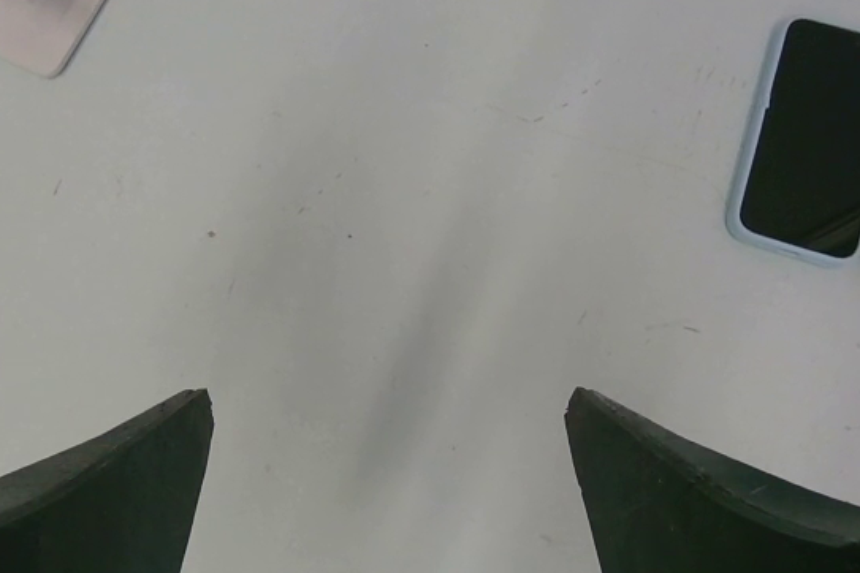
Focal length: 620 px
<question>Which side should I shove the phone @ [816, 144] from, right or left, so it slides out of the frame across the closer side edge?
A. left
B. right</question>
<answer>A. left</answer>
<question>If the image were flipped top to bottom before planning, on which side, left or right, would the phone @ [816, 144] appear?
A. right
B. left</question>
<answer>A. right</answer>
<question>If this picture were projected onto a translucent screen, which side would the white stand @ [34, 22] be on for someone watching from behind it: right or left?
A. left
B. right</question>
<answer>B. right</answer>
